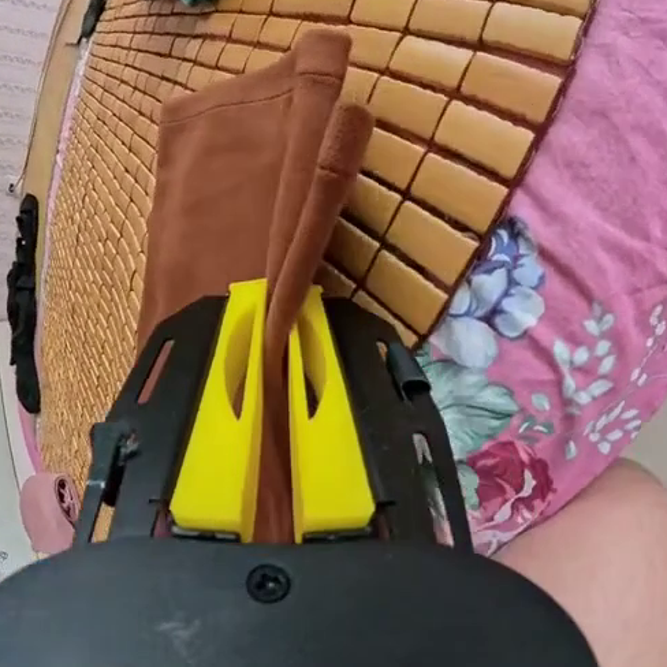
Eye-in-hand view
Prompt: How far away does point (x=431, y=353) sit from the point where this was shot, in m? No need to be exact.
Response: 0.16

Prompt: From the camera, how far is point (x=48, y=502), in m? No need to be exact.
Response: 0.67

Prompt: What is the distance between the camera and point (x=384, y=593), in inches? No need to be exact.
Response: 2

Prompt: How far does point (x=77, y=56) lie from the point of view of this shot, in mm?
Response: 567

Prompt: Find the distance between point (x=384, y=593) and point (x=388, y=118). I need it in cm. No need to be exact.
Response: 17

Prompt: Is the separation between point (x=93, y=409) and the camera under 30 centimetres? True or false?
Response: false

